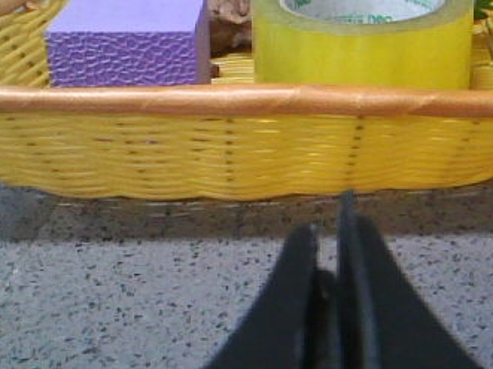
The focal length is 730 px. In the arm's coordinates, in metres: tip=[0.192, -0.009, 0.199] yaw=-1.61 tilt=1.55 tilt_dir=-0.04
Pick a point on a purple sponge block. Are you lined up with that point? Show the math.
Purple sponge block: pixel (128, 36)
Spot straight below the gripper: below the picture
Error right in the picture ~ -0.083 m
Error up in the picture ~ 0.187 m
Picture right, in the arm's axes = (cos(yaw), sin(yaw)) = (cos(-1.61), sin(-1.61)) = (-0.039, -0.999)
Picture up, in the arm's axes = (-sin(yaw), cos(yaw)) = (0.999, -0.039)
Move = error right * picture right + error up * picture up = -0.083 * (-0.039, -0.999) + 0.187 * (0.999, -0.039) = (0.190, 0.076) m
Target = tip + move = (0.192, -0.009) + (0.190, 0.076) = (0.382, 0.067) m
Distance to move = sqrt(0.190**2 + 0.076**2) = 0.205 m
Lined up (within 0.02 m)? 0.205 >= 0.02, so no
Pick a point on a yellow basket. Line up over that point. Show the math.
Yellow basket: pixel (294, 142)
Spot straight below the gripper: below the picture
Error right in the picture ~ -0.018 m
Error up in the picture ~ 0.140 m
Picture right, in the arm's axes = (cos(yaw), sin(yaw)) = (cos(-1.61), sin(-1.61)) = (-0.039, -0.999)
Picture up, in the arm's axes = (-sin(yaw), cos(yaw)) = (0.999, -0.039)
Move = error right * picture right + error up * picture up = -0.018 * (-0.039, -0.999) + 0.140 * (0.999, -0.039) = (0.141, 0.013) m
Target = tip + move = (0.192, -0.009) + (0.141, 0.013) = (0.333, 0.004) m
Distance to move = sqrt(0.141**2 + 0.013**2) = 0.142 m
Already lined up (within 0.02 m)? 0.142 >= 0.02, so no
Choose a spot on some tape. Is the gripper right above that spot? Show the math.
Tape: pixel (364, 27)
Spot straight below the gripper: below the picture
Error right in the picture ~ 0.013 m
Error up in the picture ~ 0.210 m
Picture right, in the arm's axes = (cos(yaw), sin(yaw)) = (cos(-1.61), sin(-1.61)) = (-0.039, -0.999)
Picture up, in the arm's axes = (-sin(yaw), cos(yaw)) = (0.999, -0.039)
Move = error right * picture right + error up * picture up = 0.013 * (-0.039, -0.999) + 0.210 * (0.999, -0.039) = (0.209, -0.021) m
Target = tip + move = (0.192, -0.009) + (0.209, -0.021) = (0.401, -0.030) m
Distance to move = sqrt(0.209**2 + (-0.021)**2) = 0.210 m
Lined up (within 0.02 m)? 0.210 >= 0.02, so no
